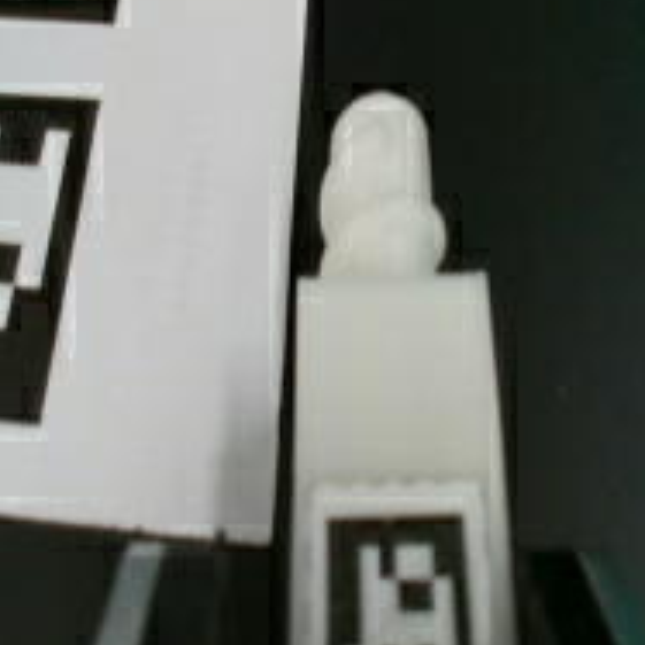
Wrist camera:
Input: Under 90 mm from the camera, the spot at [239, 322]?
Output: No.
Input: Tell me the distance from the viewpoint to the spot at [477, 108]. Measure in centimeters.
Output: It's roughly 13.2 cm from the lens.
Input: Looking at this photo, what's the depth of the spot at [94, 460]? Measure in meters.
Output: It's roughly 0.112 m from the lens.
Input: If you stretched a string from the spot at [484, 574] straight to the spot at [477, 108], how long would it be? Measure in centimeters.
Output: Best guess: 7.6 cm.
